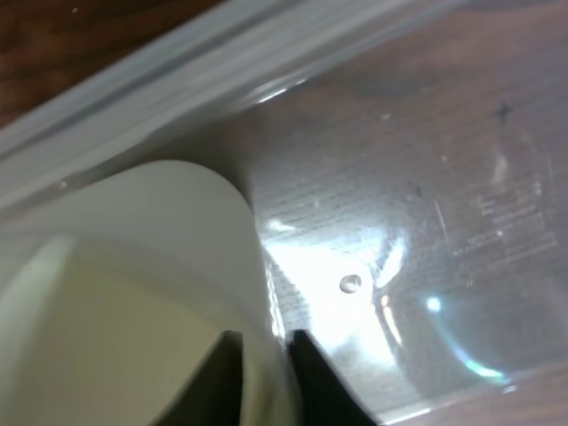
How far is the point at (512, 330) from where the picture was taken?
About 17.0 centimeters from the camera.
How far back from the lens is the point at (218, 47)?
About 12.3 centimeters from the camera.
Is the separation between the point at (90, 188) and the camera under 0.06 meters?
no
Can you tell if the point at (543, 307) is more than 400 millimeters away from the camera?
no
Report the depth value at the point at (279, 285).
About 15.6 centimeters.
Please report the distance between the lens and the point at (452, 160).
About 14.2 centimeters from the camera.
